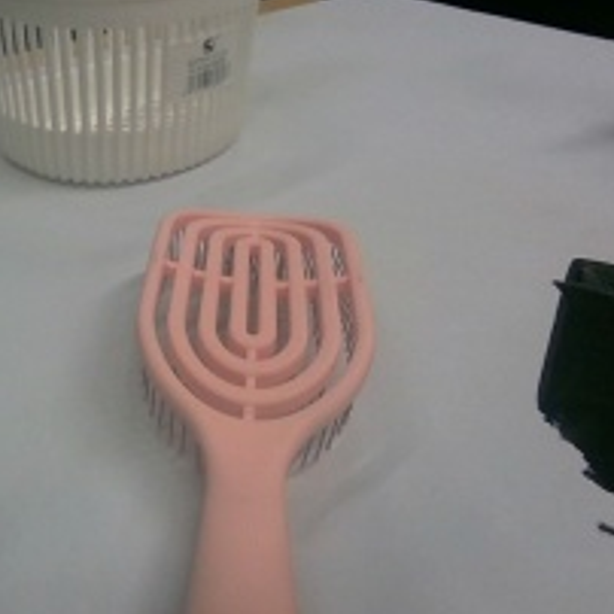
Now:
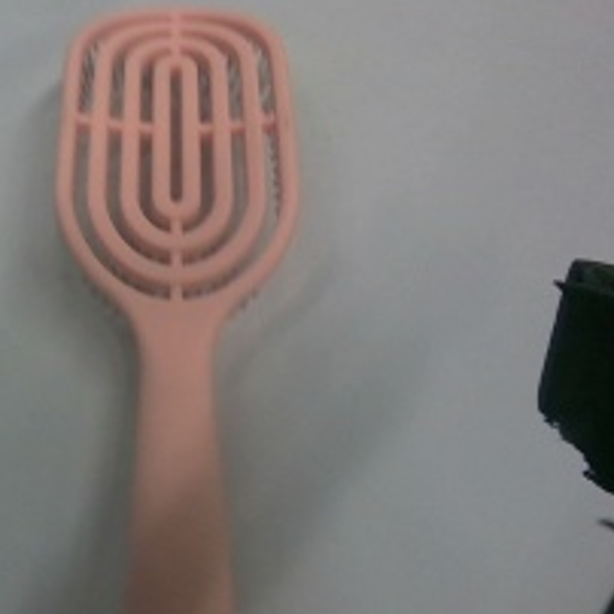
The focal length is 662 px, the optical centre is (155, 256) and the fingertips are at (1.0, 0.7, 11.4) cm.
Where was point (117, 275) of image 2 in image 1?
[191, 390]
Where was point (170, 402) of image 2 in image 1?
[238, 510]
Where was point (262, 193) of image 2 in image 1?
[336, 334]
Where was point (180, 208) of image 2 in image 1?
[256, 339]
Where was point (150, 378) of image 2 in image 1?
[217, 485]
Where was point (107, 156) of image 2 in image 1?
[190, 296]
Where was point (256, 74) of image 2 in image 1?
[330, 255]
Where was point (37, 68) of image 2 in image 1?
[124, 262]
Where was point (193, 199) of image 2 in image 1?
[268, 334]
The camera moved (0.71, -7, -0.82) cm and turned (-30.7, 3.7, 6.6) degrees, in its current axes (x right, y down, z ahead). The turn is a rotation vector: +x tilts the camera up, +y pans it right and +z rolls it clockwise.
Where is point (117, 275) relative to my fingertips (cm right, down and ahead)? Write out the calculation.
In image 1: (191, 390)
Lens distortion: small
With the camera's turn undone = (191, 390) rotated by (30.7, -3.7, -6.6) degrees = (142, 23)
Parallax in y = 23 - 275 = -252 px
Pixels from centre = 23 - 256 = -233 px
Depth = (focal length * move down - pixels from centre * move ahead) / parallax = (662 * (-7) - (-233) * (-0.82)) / (-252) = (-4634 - 191.06) / (-252) = -4825.06 / (-252) = 19.1 cm
Right of the camera = (x - centre x) * depth / focal length = (117 - 155) * 19.1 / 662 = -1.1 cm
Down from the camera = (y - centre y) * depth / focal length = (275 - 256) * 19.1 / 662 = 0.5 cm
From the fingertips = (right, down, depth) - fingertips = (-1.1, 0.5, 19.1) - (1.0, 0.7, 11.4) = (-2.1, -0.2, 7.7) cm
If I closed now, would that point be between the fingertips? no
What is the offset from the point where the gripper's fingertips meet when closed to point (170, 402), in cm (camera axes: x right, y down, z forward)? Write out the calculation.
In image 1: (238, 510)
Lens distortion: small
With the camera's turn undone = (238, 510) rotated by (30.7, -3.7, -6.6) degrees = (198, 135)
Parallax in y = 135 - 402 = -267 px
Pixels from centre = 135 - 256 = -121 px
Depth = (focal length * move down - pixels from centre * move ahead) / parallax = (662 * (-7) - (-121) * (-0.82)) / (-267) = (-4634 - 99.22) / (-267) = -4733.22 / (-267) = 17.7 cm
Right of the camera = (x - centre x) * depth / focal length = (170 - 155) * 17.7 / 662 = 0.4 cm
Down from the camera = (y - centre y) * depth / focal length = (402 - 256) * 17.7 / 662 = 3.9 cm
From the fingertips = (right, down, depth) - fingertips = (0.4, 3.9, 17.7) - (1.0, 0.7, 11.4) = (-0.6, 3.2, 6.3) cm
If I closed now, would that point be between the fingertips? no
